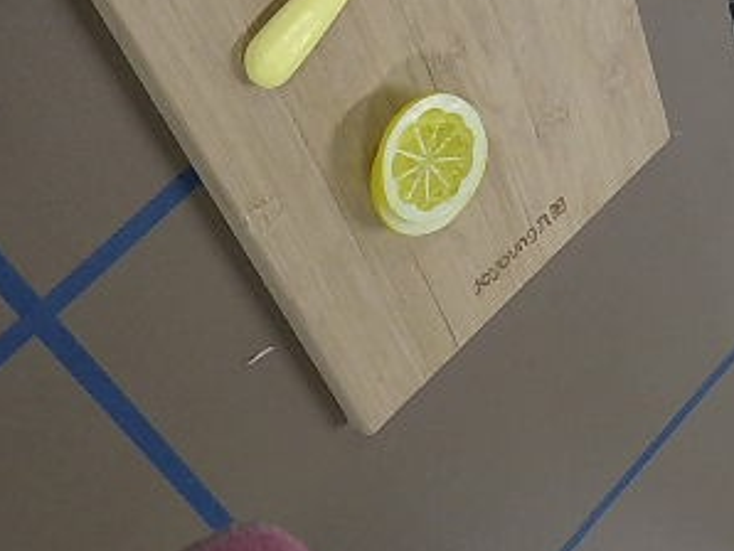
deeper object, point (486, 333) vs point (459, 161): point (486, 333)
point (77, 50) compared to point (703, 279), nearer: point (77, 50)
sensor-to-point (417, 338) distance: 22 inches
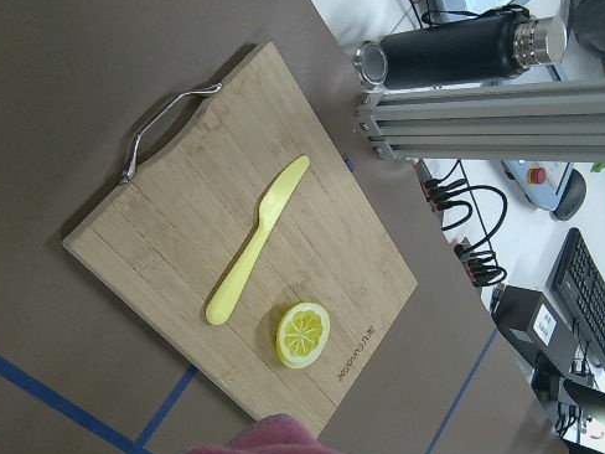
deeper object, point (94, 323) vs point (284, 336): point (284, 336)
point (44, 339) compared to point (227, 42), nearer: point (44, 339)
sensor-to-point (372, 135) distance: 24 inches
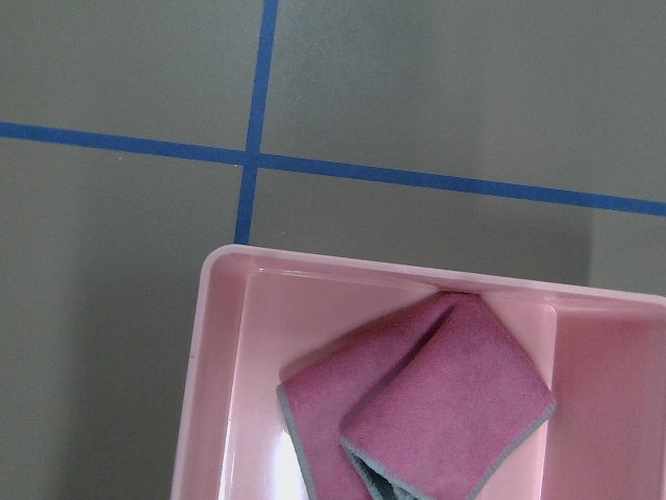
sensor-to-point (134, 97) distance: 13 inches
